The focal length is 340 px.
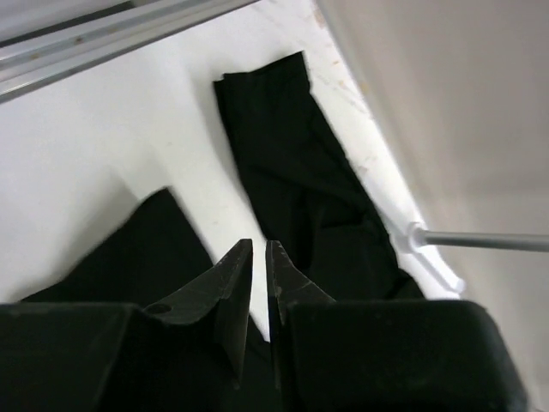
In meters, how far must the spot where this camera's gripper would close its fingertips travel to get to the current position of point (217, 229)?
0.258

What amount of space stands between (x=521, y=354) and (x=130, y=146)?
34.66 inches

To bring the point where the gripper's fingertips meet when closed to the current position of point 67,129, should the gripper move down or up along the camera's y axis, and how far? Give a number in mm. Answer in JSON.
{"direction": "up", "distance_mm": 94}

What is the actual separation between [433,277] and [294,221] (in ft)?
1.220

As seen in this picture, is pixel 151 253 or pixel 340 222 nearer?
pixel 151 253

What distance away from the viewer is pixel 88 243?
31.8cm

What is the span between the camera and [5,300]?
10.93 inches

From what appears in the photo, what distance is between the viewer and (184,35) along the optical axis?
1.306 feet

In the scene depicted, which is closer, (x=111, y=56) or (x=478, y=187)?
(x=111, y=56)

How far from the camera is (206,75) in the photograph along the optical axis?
1.348 feet

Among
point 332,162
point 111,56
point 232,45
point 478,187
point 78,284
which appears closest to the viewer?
point 78,284

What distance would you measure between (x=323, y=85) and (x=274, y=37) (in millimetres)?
105

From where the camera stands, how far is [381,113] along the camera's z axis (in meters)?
0.611

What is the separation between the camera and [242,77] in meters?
0.425

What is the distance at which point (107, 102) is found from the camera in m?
0.341

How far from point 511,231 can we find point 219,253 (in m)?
0.513

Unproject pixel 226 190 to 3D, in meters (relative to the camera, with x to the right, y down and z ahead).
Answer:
(-0.061, -0.025, 0.412)

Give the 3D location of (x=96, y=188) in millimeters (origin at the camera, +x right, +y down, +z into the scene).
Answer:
(-177, -22, 327)

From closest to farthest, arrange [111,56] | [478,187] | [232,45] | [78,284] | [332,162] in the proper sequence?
[78,284], [111,56], [232,45], [332,162], [478,187]

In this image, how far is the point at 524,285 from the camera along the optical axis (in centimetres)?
62.9

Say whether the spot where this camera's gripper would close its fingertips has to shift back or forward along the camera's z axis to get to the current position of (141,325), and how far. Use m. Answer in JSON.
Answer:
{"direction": "back", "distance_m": 0.111}

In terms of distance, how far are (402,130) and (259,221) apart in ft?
1.136

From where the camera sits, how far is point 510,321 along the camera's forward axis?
698 mm

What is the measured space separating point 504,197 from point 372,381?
64.5 centimetres

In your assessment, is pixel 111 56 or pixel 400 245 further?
pixel 400 245

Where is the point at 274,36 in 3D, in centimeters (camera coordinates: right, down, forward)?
(-0.3, -25.2, 48.2)

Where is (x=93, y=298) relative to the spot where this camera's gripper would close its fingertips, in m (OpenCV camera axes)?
(-0.163, 0.064, 0.157)
